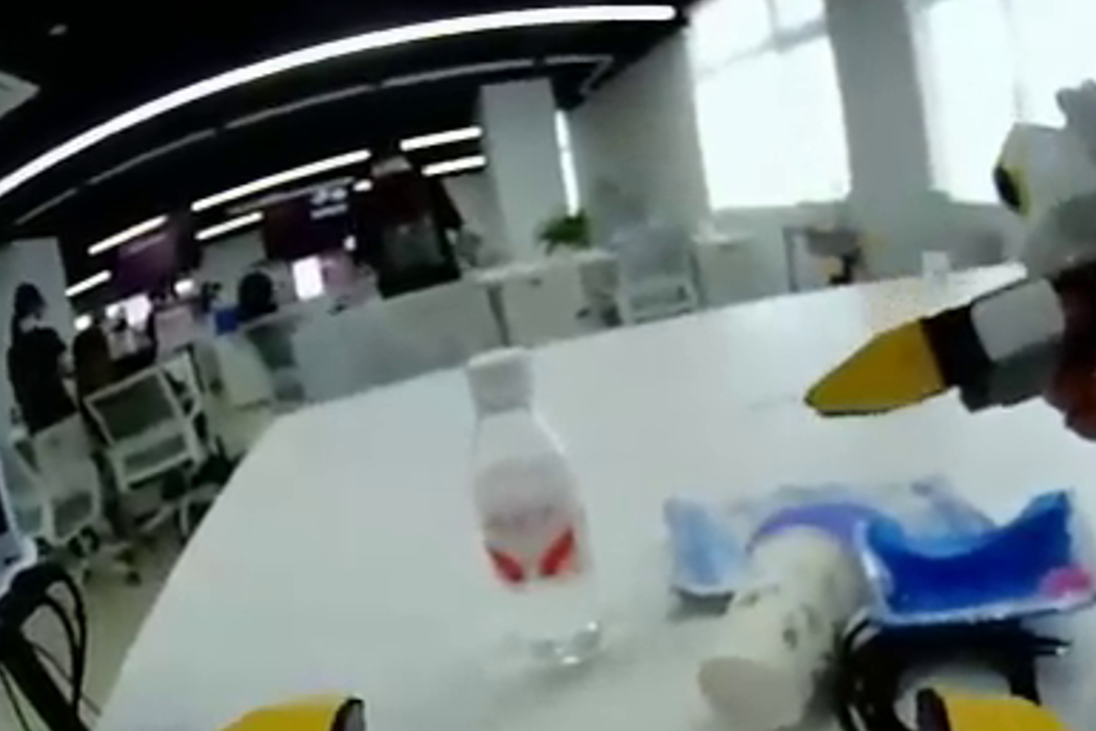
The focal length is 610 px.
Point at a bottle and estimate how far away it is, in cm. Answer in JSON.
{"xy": [525, 496], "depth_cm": 28.9}
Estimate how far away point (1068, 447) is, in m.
0.458
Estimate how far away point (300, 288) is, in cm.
307.8
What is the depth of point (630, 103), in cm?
507.8
